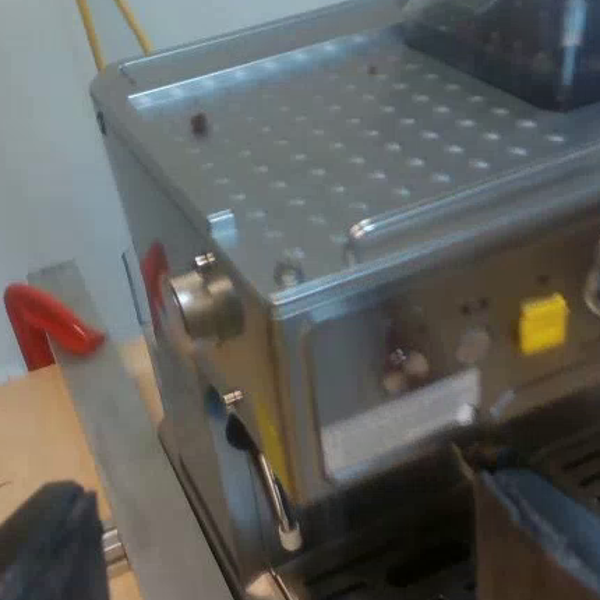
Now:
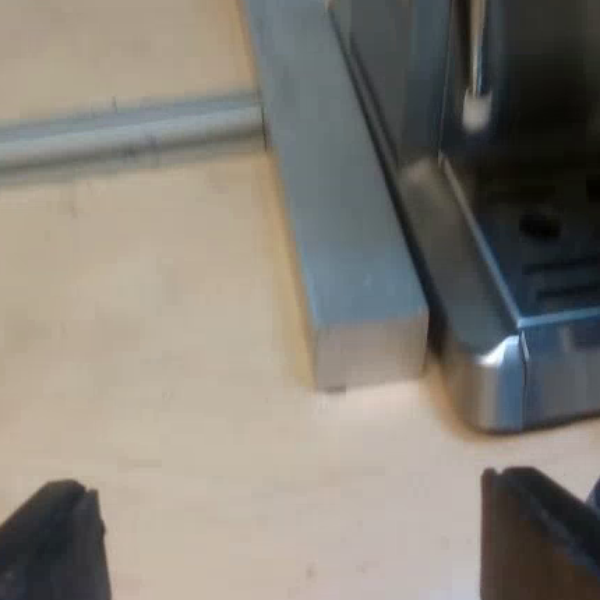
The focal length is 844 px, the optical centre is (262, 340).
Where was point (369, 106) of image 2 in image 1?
[208, 528]
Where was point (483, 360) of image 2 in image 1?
out of view
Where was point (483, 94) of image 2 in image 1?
[291, 526]
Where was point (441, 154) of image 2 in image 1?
[274, 571]
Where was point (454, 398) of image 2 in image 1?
out of view
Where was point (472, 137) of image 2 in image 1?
[294, 555]
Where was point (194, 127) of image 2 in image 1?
hidden
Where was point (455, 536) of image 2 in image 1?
out of view
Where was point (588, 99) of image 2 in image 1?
[370, 504]
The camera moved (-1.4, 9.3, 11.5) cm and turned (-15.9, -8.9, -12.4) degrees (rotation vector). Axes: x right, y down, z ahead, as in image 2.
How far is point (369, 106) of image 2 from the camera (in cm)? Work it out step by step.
Match in image 1: (208, 528)
Lens distortion: small
Without the rotation = (208, 528) rotated by (15.9, 8.9, 12.4) degrees = (326, 291)
Shift in y = 291 - 106 = 185 px
Pixels from centre = 291 - 340 = -49 px
Depth = (focal length · move down - pixels from centre · move ahead) / shift = (844 · 9.3 - (-49) · 11.5) / 185 = (7849.2 - (-563.5)) / 185 = 8412.7 / 185 = 45.5 cm
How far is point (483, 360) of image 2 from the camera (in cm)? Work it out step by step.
Match in image 1: out of view, so can't triangulate
Estimated depth ≈ 34.6 cm
